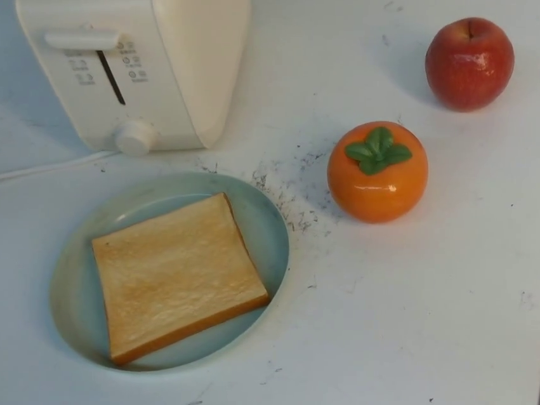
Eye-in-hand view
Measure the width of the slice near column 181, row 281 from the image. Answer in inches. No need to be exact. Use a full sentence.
A gripper closing on the slice near column 181, row 281 needs an opening of about 4 inches.
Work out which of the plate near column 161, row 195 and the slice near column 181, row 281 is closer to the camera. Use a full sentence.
Of the plate near column 161, row 195 and the slice near column 181, row 281, the lower depth value goes to the slice.
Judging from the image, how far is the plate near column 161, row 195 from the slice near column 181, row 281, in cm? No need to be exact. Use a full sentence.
The segment joining the plate near column 161, row 195 and the slice near column 181, row 281 has a length of 12 centimetres.
